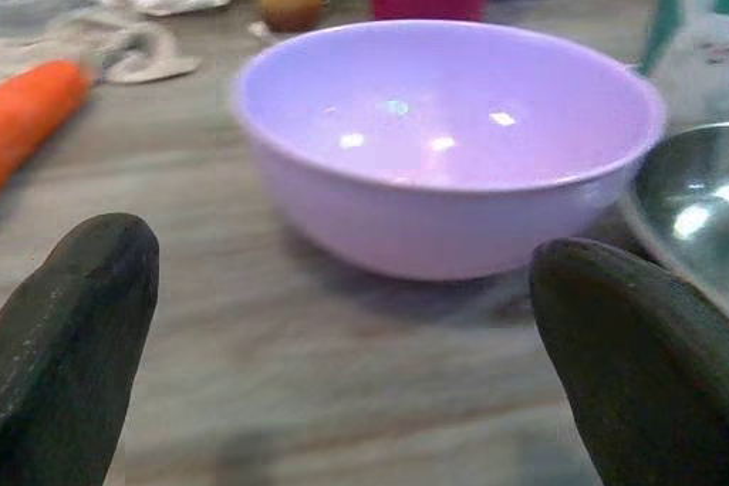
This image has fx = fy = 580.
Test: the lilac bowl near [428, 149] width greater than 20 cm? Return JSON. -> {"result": false}
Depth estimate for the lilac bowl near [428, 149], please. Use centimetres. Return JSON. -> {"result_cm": 24.6}
